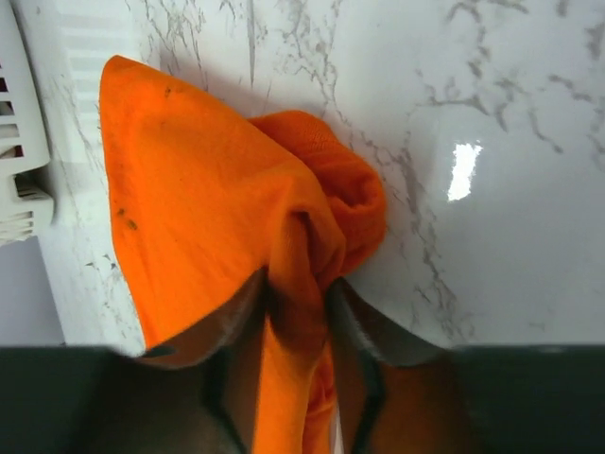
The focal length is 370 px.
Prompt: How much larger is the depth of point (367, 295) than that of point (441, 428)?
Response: 107 millimetres.

